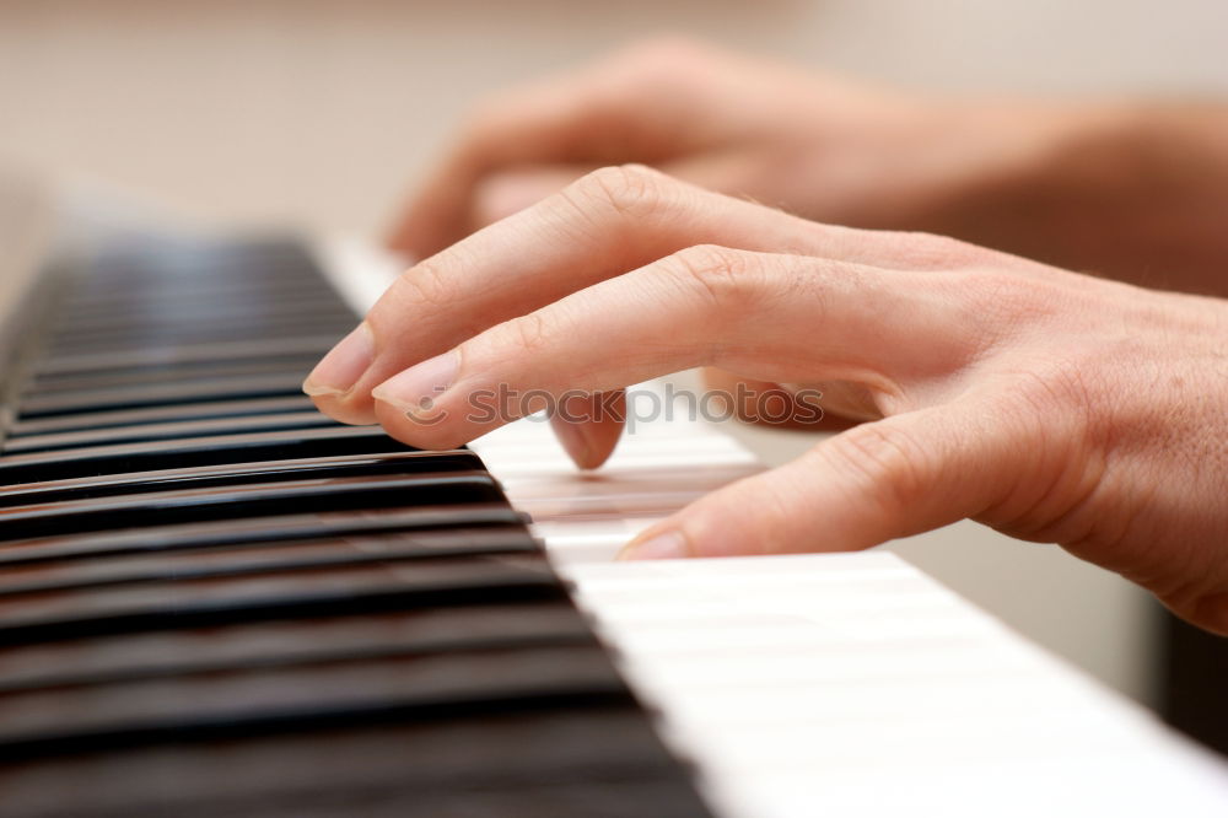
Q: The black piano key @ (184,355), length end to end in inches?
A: around 3.3 inches
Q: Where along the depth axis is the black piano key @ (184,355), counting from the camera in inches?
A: around 19.6 inches
